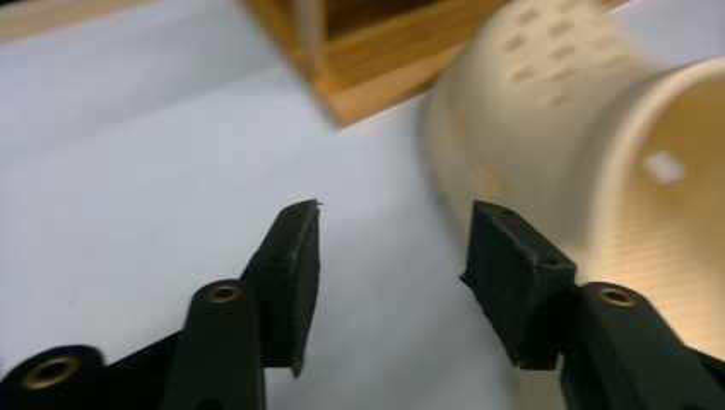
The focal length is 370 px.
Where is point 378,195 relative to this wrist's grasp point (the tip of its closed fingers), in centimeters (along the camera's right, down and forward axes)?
(-0.1, -1.1, 9.1)

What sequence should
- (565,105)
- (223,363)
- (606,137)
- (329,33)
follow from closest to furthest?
(223,363), (606,137), (565,105), (329,33)

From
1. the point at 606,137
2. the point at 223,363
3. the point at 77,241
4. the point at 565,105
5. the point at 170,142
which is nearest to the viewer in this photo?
the point at 223,363

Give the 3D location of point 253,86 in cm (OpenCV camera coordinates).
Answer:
(-7.1, -7.8, 24.5)

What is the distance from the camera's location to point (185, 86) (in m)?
0.243

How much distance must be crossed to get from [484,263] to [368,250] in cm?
9.9

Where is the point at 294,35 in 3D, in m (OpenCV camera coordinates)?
(-0.047, -0.120, 0.262)

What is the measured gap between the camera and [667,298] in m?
0.169

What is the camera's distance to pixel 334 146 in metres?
0.221

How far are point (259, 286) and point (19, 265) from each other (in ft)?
0.593

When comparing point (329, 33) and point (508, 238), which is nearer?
point (508, 238)

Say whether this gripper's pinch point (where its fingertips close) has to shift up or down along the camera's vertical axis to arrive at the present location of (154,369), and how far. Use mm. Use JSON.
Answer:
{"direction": "down", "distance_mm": 22}

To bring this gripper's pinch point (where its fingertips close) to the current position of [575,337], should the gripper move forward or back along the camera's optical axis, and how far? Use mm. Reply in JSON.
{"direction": "back", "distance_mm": 44}

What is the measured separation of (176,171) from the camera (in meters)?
0.208

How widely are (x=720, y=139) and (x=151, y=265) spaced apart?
0.255m

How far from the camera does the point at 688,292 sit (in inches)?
6.60

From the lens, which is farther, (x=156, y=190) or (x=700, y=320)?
(x=156, y=190)

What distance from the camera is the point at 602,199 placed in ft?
0.381

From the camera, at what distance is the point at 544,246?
7.8 cm

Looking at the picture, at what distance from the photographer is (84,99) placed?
0.771 feet

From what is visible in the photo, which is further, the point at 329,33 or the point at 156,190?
the point at 329,33

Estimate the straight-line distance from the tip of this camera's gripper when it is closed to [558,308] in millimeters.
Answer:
51

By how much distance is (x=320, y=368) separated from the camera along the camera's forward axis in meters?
0.159

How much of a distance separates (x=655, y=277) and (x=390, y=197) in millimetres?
132

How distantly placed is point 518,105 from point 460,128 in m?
0.030

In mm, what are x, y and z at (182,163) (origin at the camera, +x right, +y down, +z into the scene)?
(-102, -23, 211)

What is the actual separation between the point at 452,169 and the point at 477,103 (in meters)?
0.035
